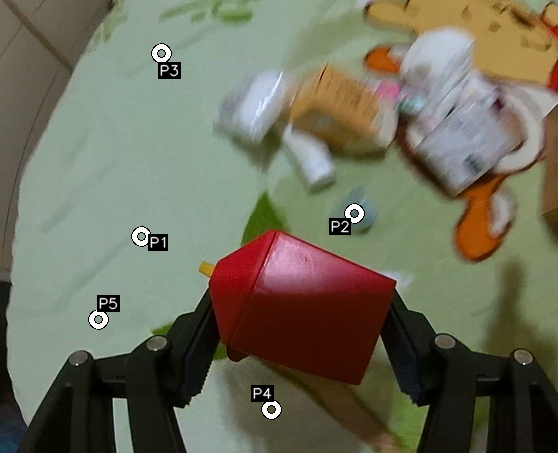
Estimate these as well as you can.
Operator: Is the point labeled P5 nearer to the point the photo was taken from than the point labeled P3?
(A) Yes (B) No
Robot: (A) Yes
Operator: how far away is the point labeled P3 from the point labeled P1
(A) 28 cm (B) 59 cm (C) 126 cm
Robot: (A) 28 cm
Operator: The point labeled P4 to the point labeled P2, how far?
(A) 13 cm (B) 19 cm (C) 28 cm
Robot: (B) 19 cm
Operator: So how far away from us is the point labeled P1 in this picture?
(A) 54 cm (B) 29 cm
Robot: (B) 29 cm
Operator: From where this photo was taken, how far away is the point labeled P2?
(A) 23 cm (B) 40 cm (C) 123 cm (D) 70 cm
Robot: (A) 23 cm
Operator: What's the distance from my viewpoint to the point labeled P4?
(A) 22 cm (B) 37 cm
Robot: (A) 22 cm
